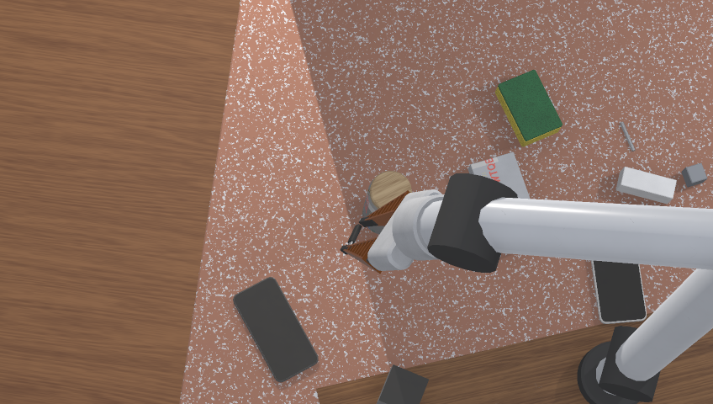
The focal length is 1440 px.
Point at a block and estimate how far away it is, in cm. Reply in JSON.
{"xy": [646, 185], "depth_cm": 222.4}
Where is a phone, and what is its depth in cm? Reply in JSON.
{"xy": [275, 329], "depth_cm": 215.4}
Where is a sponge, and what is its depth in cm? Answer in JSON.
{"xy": [528, 108], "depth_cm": 224.3}
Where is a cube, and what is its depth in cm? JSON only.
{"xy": [694, 175], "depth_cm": 224.1}
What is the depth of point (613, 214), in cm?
146.1
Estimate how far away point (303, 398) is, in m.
2.138
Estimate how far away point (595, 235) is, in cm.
146.4
